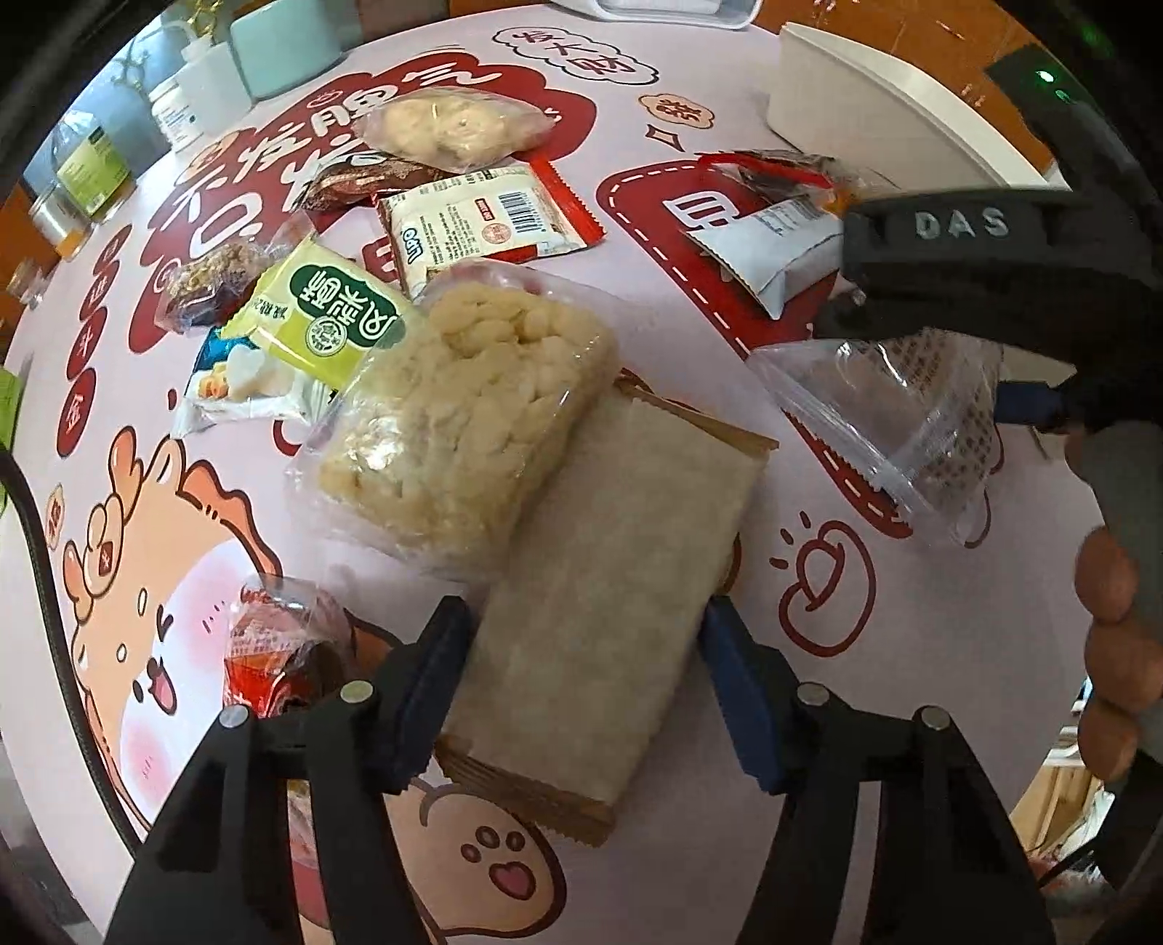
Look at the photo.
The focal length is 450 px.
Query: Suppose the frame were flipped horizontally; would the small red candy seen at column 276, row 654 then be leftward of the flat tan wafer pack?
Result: no
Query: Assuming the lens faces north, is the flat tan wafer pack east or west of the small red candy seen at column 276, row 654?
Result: east
